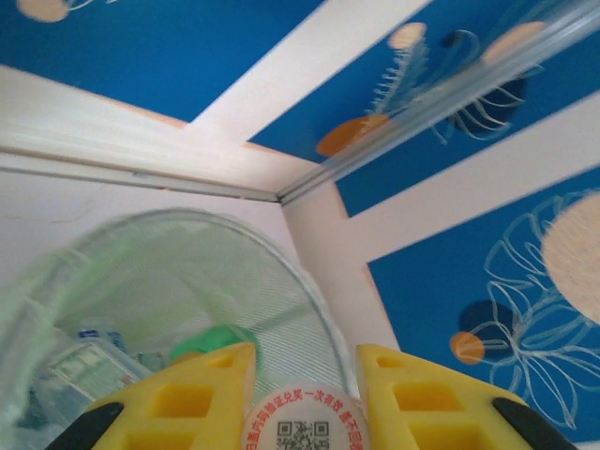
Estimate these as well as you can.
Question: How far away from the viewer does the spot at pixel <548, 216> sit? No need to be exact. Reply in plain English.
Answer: Approximately 64 centimetres.

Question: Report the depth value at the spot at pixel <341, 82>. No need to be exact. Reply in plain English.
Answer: Roughly 59 centimetres from the viewpoint.

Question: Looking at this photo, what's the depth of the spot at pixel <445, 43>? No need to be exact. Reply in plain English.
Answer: Roughly 58 centimetres from the viewpoint.

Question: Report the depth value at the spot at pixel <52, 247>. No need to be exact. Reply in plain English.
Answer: Its depth is about 45 centimetres.

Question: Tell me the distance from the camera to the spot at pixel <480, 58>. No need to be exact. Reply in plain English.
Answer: Approximately 66 centimetres.

